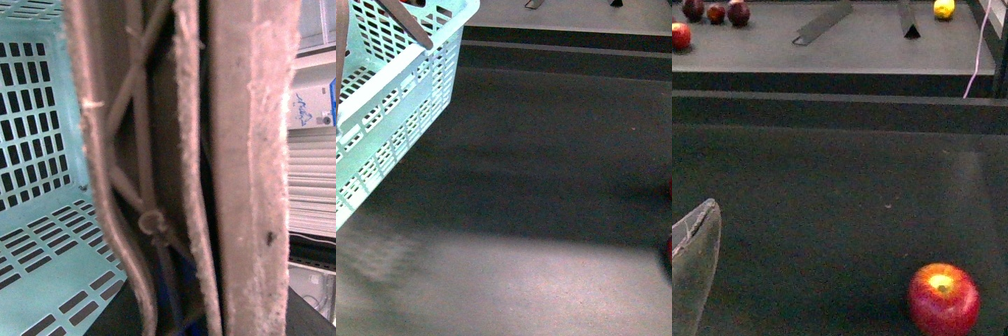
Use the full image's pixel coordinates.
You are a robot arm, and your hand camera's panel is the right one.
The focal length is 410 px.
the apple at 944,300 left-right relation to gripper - Right
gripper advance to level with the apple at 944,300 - 21.3 cm
